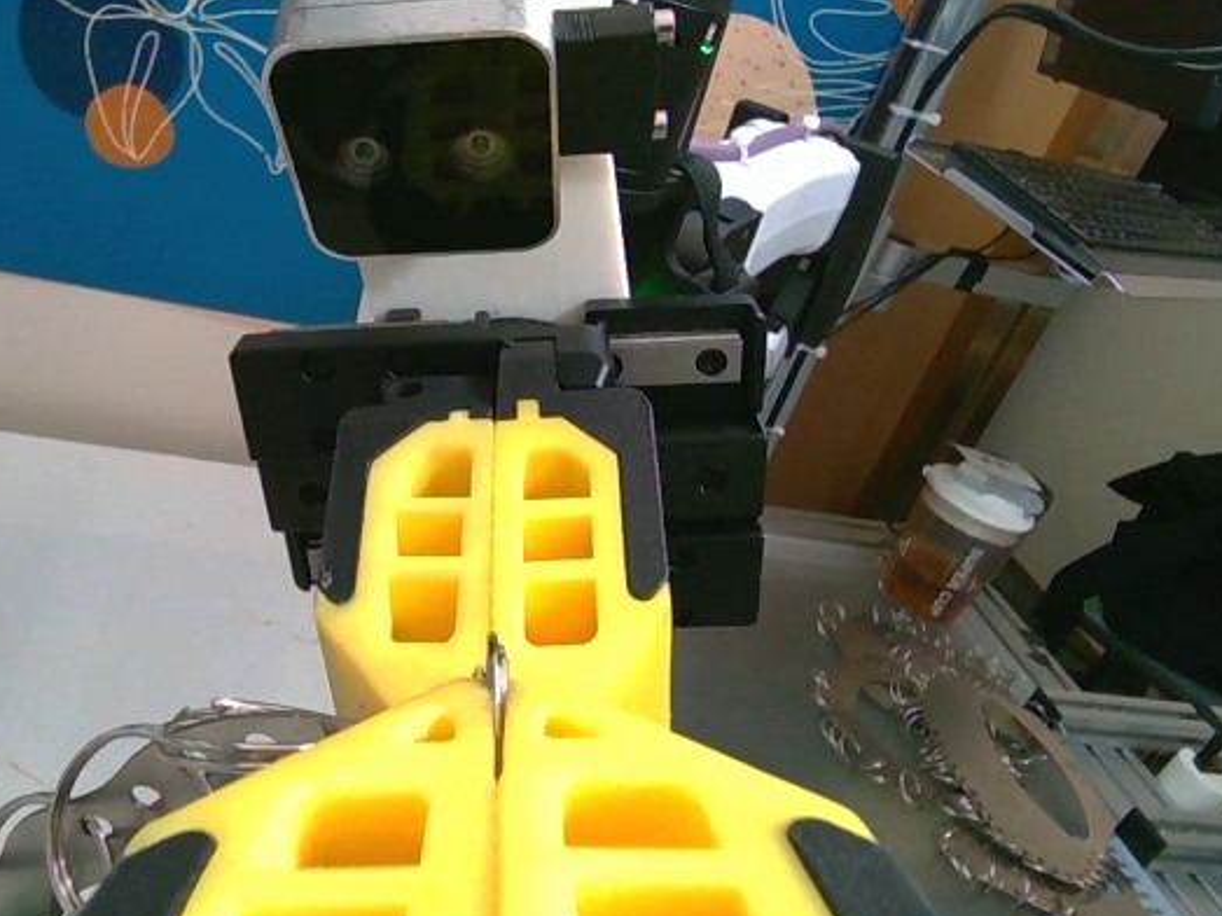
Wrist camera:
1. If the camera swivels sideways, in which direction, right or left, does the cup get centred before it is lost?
Right
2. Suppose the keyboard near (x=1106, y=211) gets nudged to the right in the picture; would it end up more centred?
No
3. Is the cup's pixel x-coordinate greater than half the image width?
Yes
